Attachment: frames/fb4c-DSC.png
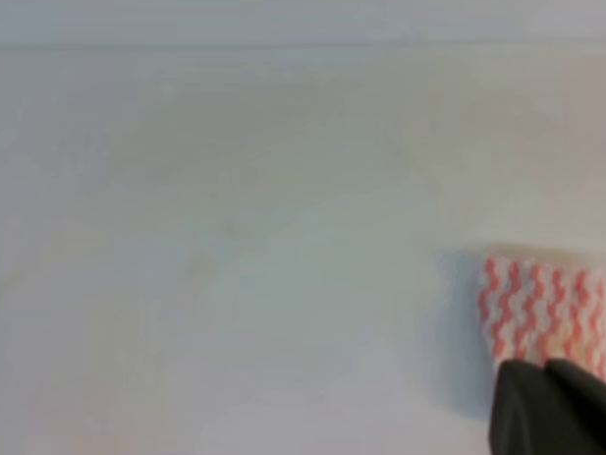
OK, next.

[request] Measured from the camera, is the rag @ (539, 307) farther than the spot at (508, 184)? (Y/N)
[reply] N
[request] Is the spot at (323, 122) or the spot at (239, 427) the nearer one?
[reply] spot at (239, 427)
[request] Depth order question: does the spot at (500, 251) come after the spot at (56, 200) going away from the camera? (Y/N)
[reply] N
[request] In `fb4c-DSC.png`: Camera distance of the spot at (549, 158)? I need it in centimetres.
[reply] 45.0
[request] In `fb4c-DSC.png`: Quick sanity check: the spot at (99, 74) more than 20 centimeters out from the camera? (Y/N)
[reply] Y
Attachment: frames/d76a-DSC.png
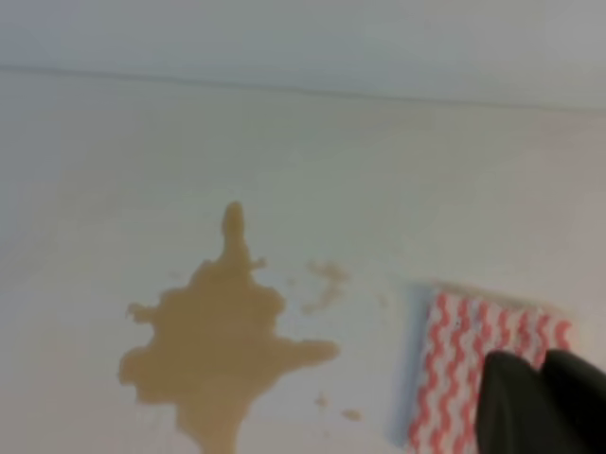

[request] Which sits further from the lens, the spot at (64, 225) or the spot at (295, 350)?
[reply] spot at (64, 225)
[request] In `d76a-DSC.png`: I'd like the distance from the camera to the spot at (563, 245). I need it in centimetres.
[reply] 43.1
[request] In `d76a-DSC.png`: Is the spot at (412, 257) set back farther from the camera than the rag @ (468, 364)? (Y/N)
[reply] Y
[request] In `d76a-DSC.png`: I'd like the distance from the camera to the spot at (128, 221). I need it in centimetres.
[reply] 48.5
